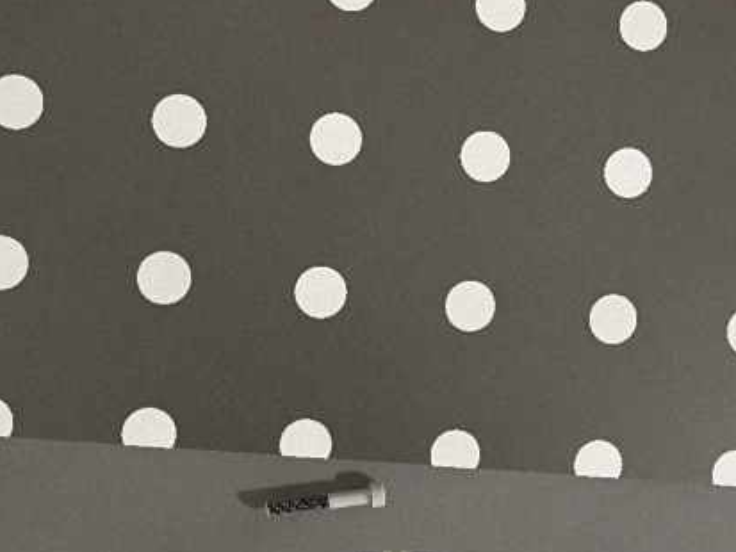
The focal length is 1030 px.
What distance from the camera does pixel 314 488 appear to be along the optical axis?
20.2 cm

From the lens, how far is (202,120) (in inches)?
7.65

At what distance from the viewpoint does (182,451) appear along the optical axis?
19.8 centimetres

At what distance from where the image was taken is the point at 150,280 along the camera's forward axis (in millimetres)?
194

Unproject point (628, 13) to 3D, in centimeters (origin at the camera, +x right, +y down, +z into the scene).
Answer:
(5.2, -5.2, 20.4)

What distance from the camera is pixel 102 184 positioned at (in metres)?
0.19

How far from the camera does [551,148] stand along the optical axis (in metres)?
0.20

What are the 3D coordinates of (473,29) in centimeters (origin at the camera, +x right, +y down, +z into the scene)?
(2.1, -4.8, 20.0)

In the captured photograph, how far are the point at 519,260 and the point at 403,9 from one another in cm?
5.4

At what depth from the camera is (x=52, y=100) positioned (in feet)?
0.63

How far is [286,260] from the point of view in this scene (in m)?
0.20
